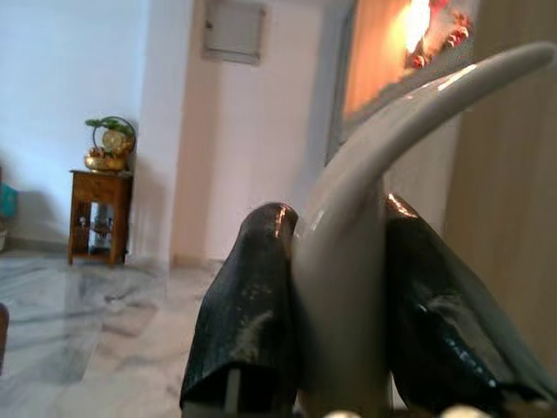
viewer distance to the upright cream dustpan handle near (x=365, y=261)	6 cm.
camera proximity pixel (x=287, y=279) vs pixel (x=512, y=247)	Pixel (x=287, y=279).
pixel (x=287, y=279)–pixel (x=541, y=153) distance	99 cm.
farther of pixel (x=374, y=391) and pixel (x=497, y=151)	Pixel (x=497, y=151).
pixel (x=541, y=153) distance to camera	83 cm.
